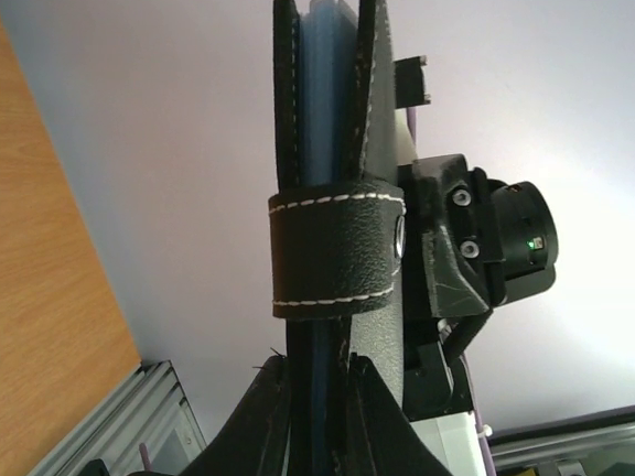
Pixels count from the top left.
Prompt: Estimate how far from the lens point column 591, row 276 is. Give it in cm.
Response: Depth: 62.7 cm.

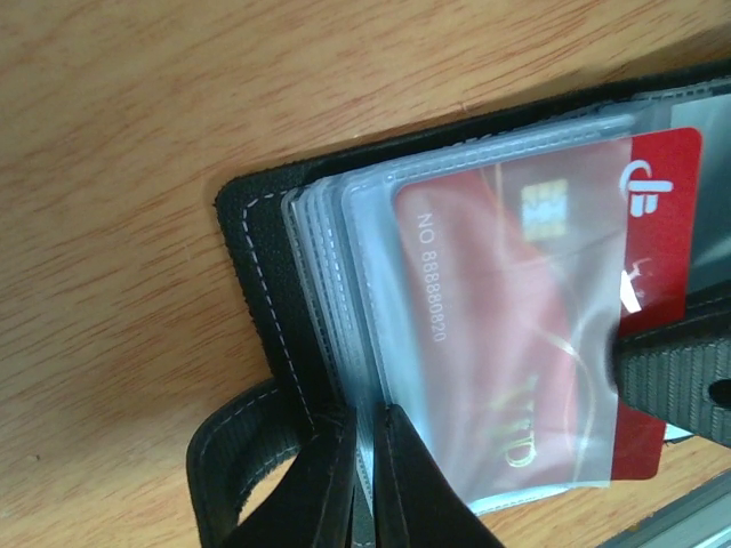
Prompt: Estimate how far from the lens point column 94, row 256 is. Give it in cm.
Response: Depth: 7.2 cm.

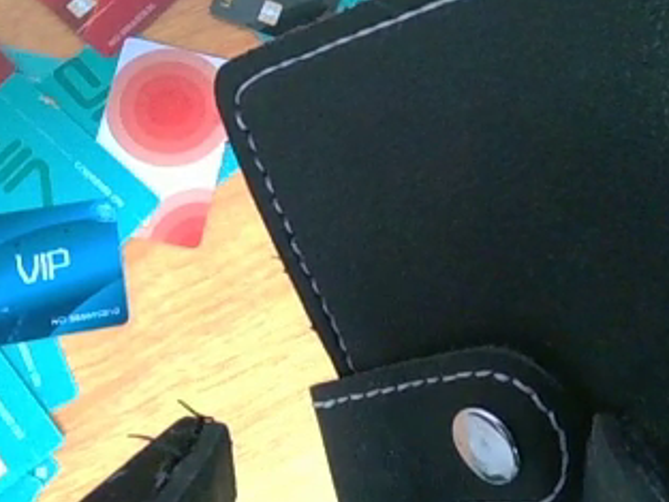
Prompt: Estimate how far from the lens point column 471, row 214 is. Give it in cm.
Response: Depth: 9.0 cm.

